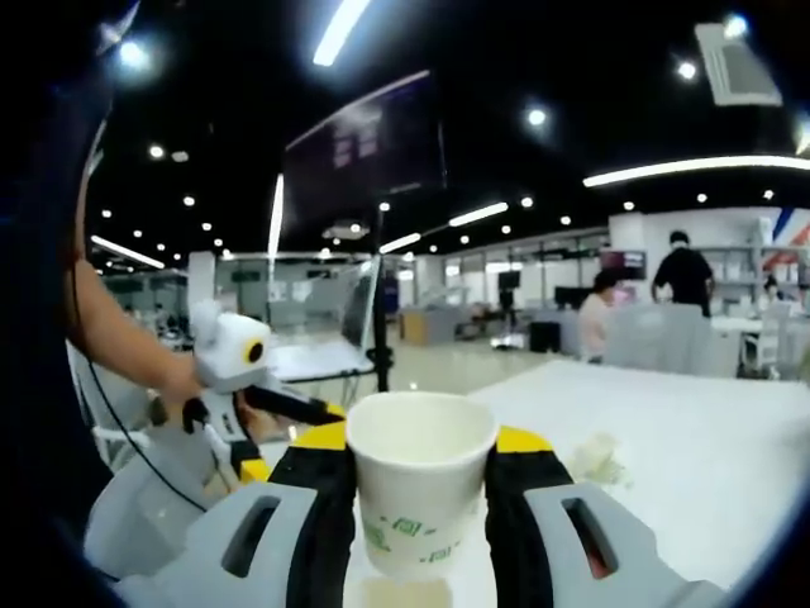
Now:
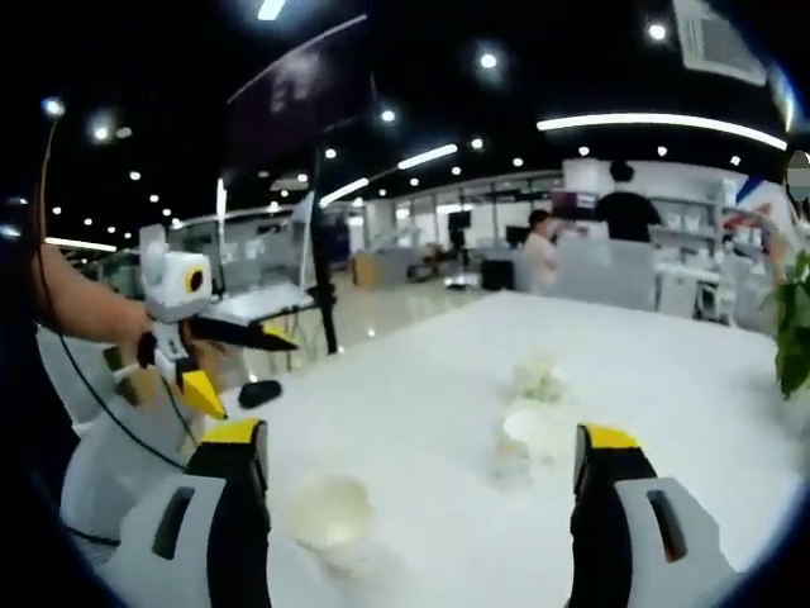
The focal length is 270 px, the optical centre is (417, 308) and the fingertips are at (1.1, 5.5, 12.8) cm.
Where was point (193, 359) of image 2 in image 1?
[248, 436]
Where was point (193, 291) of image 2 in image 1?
[251, 363]
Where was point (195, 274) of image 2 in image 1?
[255, 346]
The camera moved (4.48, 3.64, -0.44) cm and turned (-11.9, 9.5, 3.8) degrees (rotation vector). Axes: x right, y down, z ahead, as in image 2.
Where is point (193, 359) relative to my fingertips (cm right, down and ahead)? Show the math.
Match in image 1: (248, 436)
Lens distortion: too large to triangulate
Estimated depth ~ 17.1 cm
Right of the camera ~ -19.6 cm
Down from the camera ~ 4.4 cm
Offset = (right, down, depth) - fingertips = (-19.6, 4.4, 17.1) - (1.1, 5.5, 12.8) = (-20.7, -1.1, 4.3) cm
Would the fingertips close on that exact spot? no
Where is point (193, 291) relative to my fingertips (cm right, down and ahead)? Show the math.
Match in image 1: (251, 363)
Lens distortion: too large to triangulate
Estimated depth ~ 20.8 cm
Right of the camera ~ -23.4 cm
Down from the camera ~ -1.7 cm
Offset = (right, down, depth) - fingertips = (-23.4, -1.7, 20.8) - (1.1, 5.5, 12.8) = (-24.5, -7.2, 8.0) cm
Would the fingertips close on that exact spot? no
